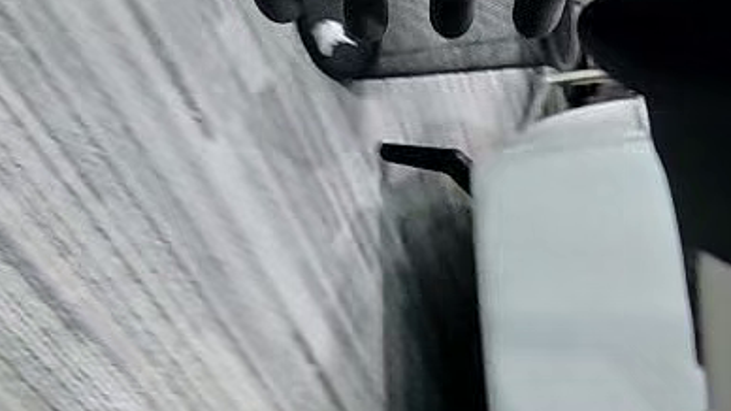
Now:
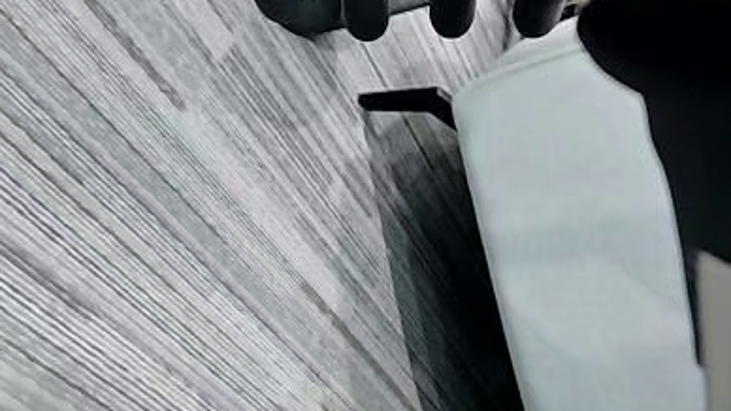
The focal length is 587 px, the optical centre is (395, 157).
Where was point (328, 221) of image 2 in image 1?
[331, 269]
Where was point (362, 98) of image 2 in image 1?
[383, 148]
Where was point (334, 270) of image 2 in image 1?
[328, 321]
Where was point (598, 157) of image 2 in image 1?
[611, 252]
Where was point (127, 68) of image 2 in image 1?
[165, 93]
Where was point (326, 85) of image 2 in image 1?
[350, 131]
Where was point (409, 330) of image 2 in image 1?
[391, 393]
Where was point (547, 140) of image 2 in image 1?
[562, 226]
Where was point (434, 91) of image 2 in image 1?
[453, 153]
